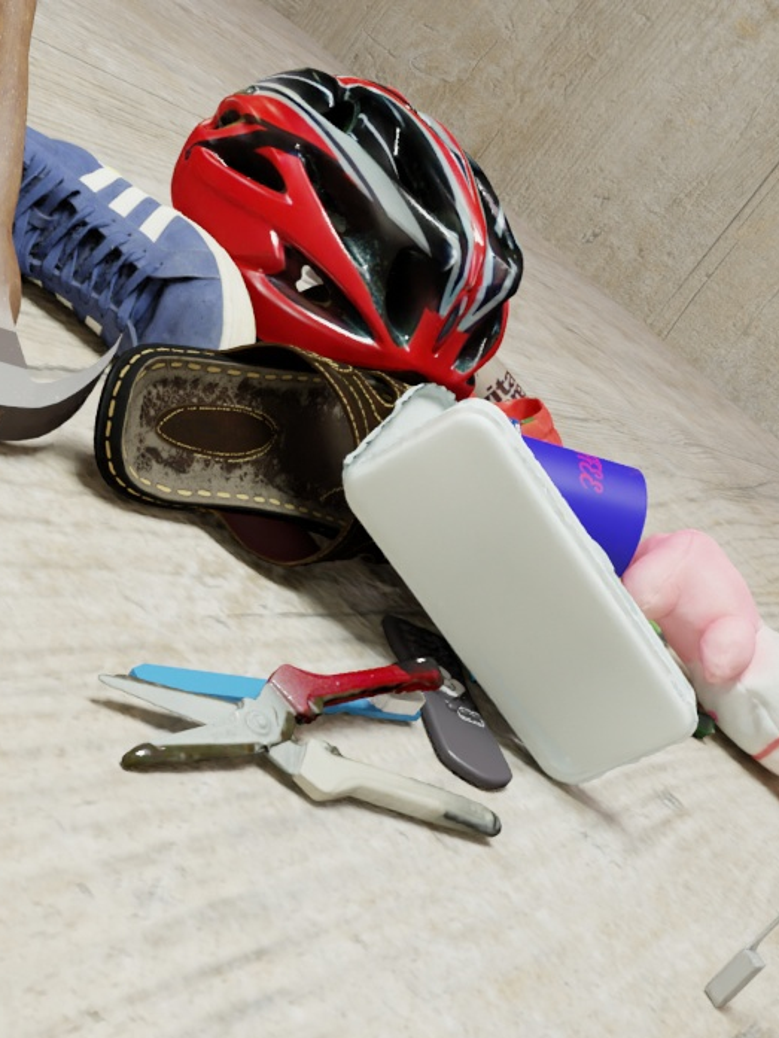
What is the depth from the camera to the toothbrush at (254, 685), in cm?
59.1
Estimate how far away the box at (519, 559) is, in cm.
71.3
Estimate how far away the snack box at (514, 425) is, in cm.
77.5
